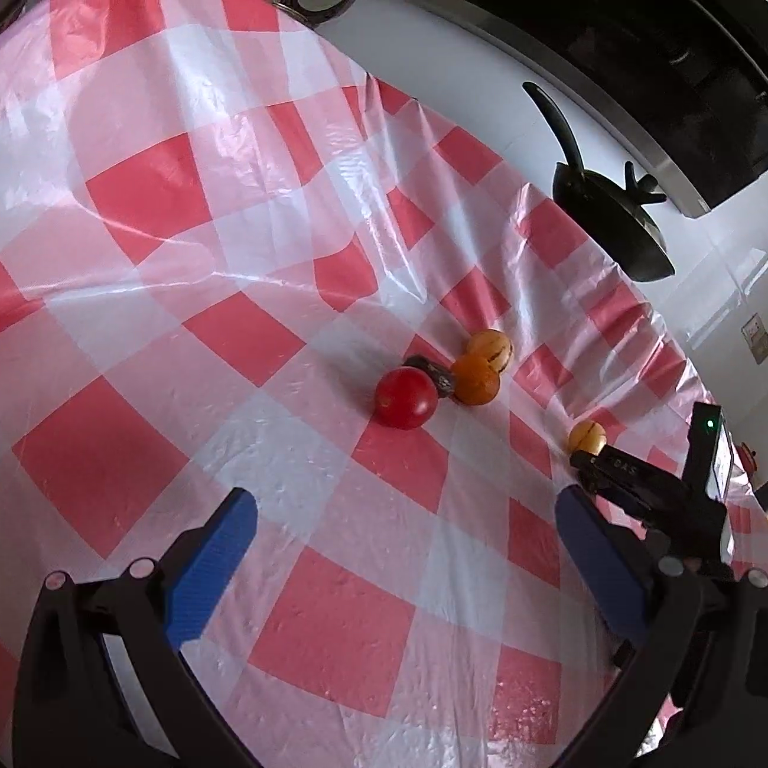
**What's the actual width across the tomato seen at (407, 396)? Answer in a sentence.**
The tomato seen at (407, 396) measures 3.6 centimeters across.

**Of the black frying pan seen at (610, 211) and the dark fruit seen at (439, 374), which lies nearer to the camera? Answer in a sentence.**
Of the black frying pan seen at (610, 211) and the dark fruit seen at (439, 374), the camera is closer to the dark fruit.

